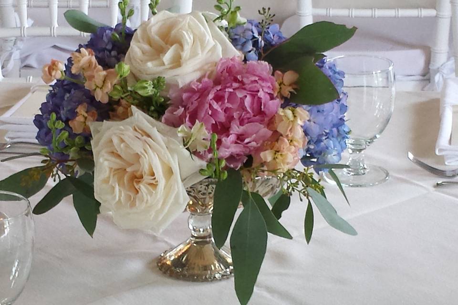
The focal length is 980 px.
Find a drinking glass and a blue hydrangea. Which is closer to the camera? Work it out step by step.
Drinking glass: pixel (365, 113), depth ~ 127.1 cm
Blue hydrangea: pixel (77, 92), depth ~ 96.4 cm
Depths: 96.4 < 127.1
Closer to the camera: blue hydrangea
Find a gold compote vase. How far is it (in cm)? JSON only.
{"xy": [201, 238], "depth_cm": 107.6}
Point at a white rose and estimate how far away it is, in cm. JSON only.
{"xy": [142, 171], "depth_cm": 89.9}
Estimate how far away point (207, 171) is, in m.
0.90
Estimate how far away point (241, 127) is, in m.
0.91
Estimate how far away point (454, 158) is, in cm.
132.3
